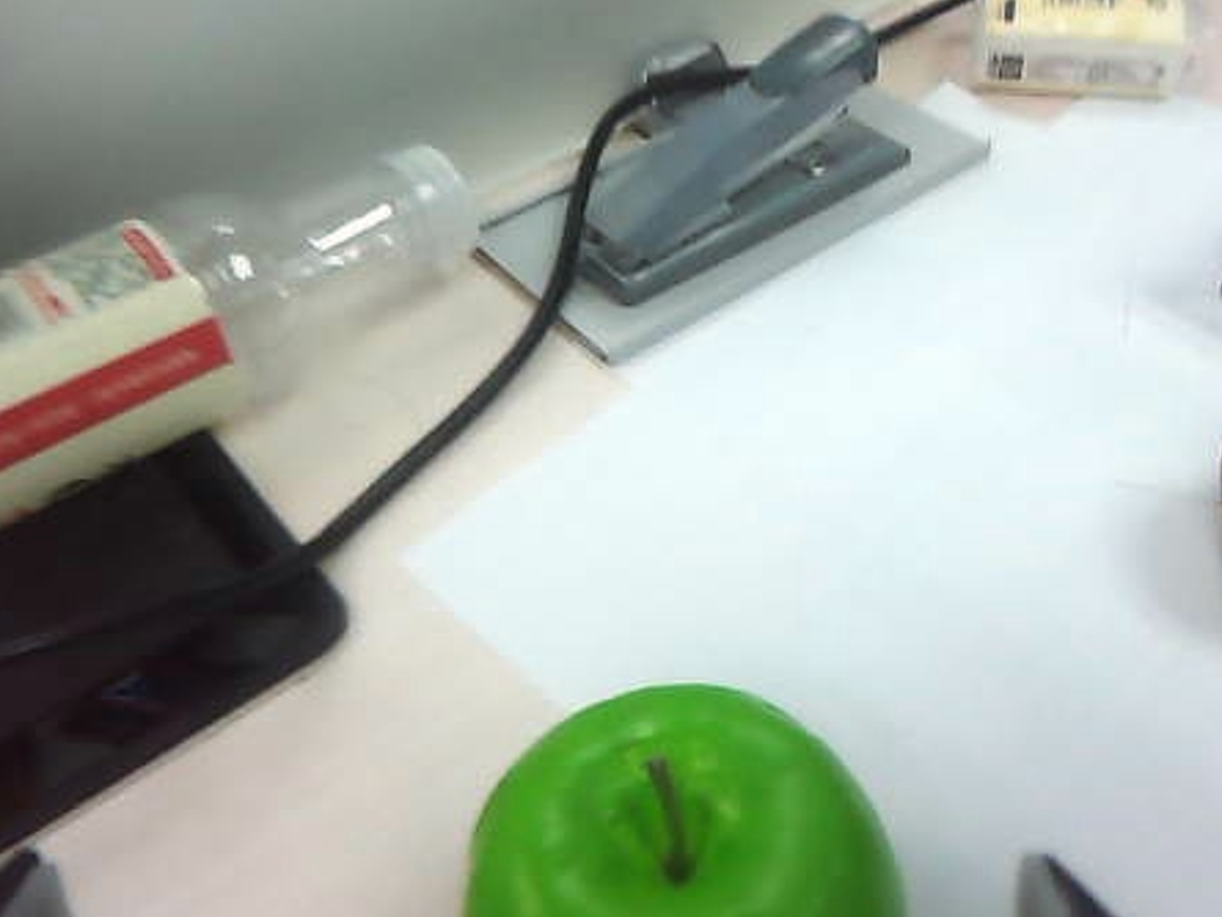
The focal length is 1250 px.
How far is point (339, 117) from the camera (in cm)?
41.6
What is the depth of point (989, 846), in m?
0.28
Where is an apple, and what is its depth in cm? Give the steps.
Location: (689, 871)
Edges: (472, 857), (893, 857)
Size in the image = 893 − 472 = 421 px
Actual size ≈ 7.3 cm
Distance = focal length × actual size / size in the image = 1250 × 7.3 / 421 = 21.7 cm
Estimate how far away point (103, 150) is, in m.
0.37
